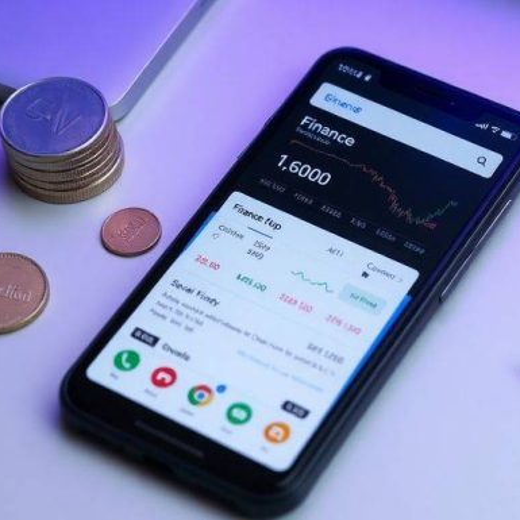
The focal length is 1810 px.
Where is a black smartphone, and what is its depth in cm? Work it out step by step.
Position in the image: (300, 280)
Edge pixels: (146, 458), (466, 93)
Size in the image = √((466 − 146)² + (458 − 93)²) = 485 px
True size ≈ 14.1 cm
Distance = focal length × true size ÷ size in the image = 1810 × 14.1 ÷ 485 = 52.6 cm
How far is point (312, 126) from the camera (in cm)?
55.8
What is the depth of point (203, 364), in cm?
51.1
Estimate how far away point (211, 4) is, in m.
0.602
